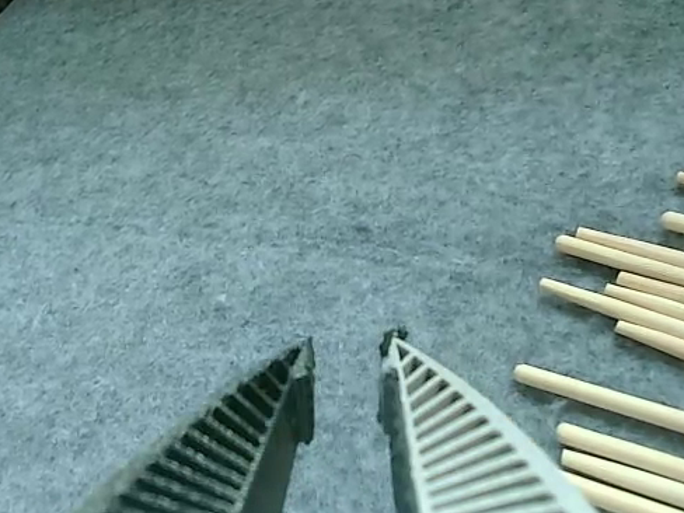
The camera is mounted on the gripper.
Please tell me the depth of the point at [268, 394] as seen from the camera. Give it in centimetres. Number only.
12.1
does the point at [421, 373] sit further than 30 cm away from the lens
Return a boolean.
false
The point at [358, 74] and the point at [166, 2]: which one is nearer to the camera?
point at [358, 74]
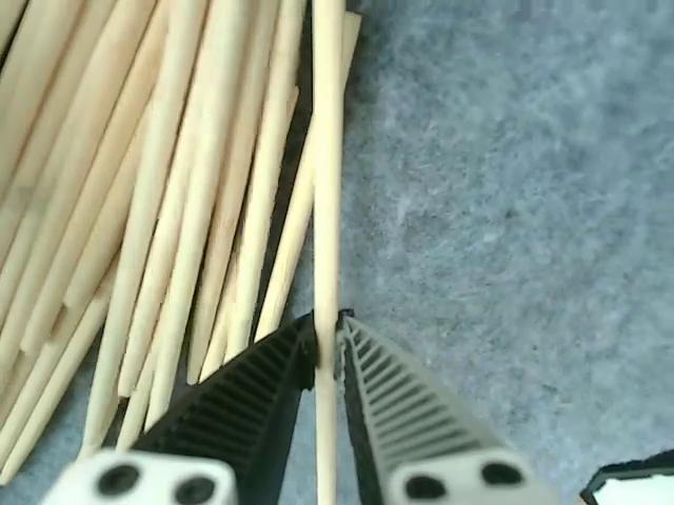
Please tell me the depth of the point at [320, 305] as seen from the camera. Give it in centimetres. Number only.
11.8
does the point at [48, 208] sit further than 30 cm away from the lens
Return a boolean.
false
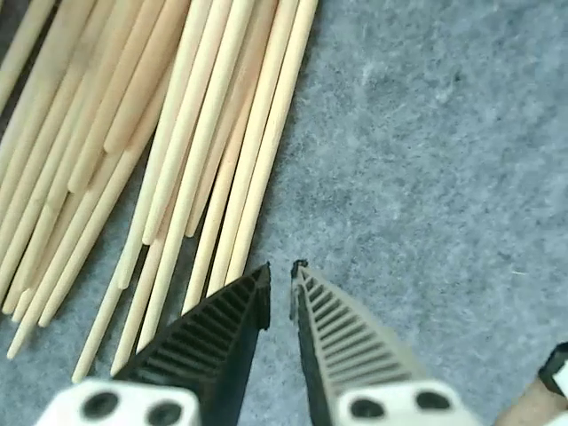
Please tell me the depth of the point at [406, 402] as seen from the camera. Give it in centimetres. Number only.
7.3
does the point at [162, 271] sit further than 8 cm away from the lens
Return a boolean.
true
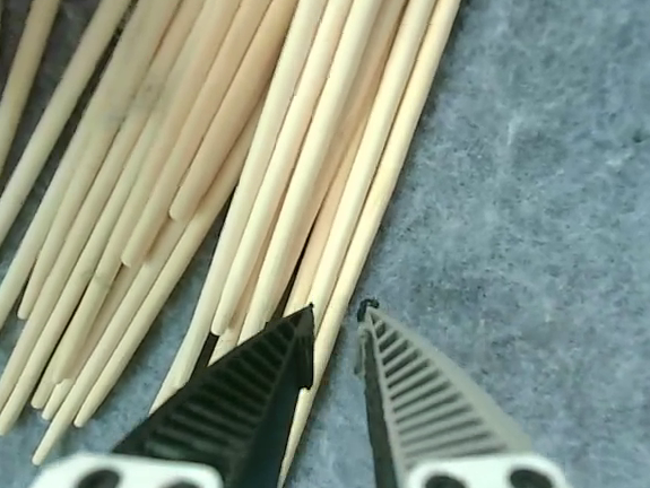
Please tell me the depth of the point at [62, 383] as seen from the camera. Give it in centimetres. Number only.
17.0
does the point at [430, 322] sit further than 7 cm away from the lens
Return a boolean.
true
